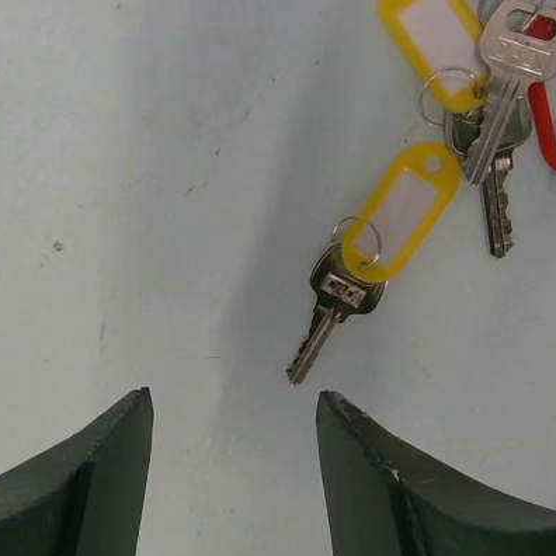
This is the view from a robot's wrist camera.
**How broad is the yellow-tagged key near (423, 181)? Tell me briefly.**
A grasp on the yellow-tagged key near (423, 181) requires a jaw opening of about 2.1 cm.

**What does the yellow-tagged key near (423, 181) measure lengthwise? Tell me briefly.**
Along its longest axis, the yellow-tagged key near (423, 181) measures 5.0 cm.

